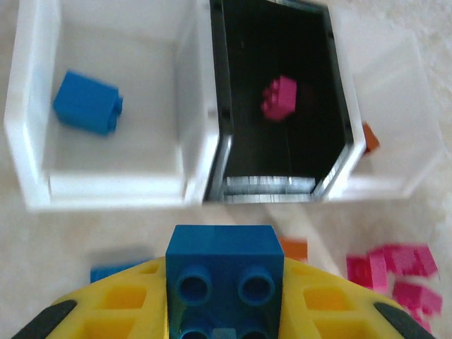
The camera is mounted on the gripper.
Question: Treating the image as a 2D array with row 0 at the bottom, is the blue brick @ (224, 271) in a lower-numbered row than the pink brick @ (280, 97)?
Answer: yes

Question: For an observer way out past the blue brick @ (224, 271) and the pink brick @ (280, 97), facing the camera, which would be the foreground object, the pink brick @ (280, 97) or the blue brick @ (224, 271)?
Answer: the pink brick

